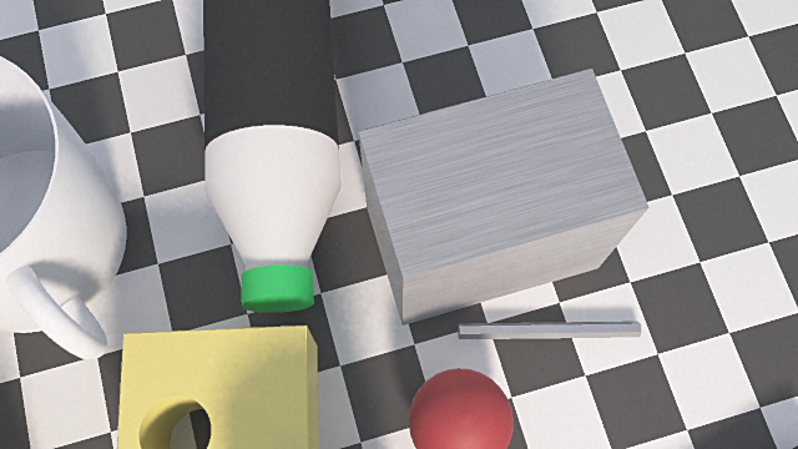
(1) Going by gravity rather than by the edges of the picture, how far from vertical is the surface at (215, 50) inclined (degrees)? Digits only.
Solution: 44
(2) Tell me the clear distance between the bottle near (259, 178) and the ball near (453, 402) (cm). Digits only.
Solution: 6
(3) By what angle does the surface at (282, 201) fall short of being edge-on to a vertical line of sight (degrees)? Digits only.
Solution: 60
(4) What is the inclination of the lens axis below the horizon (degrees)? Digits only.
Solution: 72
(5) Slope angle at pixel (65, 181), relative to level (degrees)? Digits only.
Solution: 90
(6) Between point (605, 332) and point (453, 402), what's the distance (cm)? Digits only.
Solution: 9
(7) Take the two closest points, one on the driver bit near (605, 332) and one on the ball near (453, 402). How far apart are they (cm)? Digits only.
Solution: 2
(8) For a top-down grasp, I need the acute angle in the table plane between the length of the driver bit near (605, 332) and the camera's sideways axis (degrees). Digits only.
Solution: 1
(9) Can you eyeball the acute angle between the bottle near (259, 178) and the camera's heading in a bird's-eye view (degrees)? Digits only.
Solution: 5
